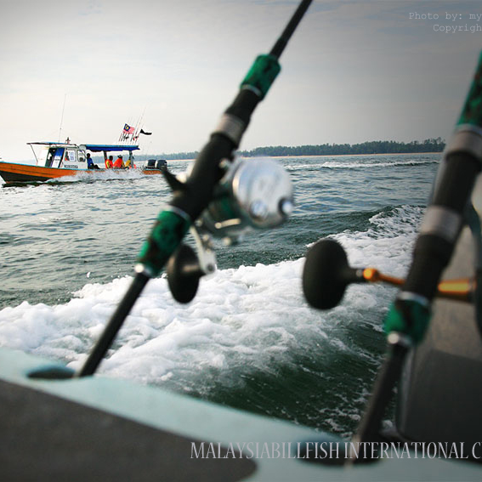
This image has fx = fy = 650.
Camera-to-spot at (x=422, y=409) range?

roughly 0.543m

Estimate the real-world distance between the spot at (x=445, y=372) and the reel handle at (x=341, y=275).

roughly 0.150m

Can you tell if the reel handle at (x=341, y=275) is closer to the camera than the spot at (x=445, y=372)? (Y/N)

Y

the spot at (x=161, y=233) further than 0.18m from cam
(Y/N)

Y

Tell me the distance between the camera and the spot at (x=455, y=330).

roughly 0.535m

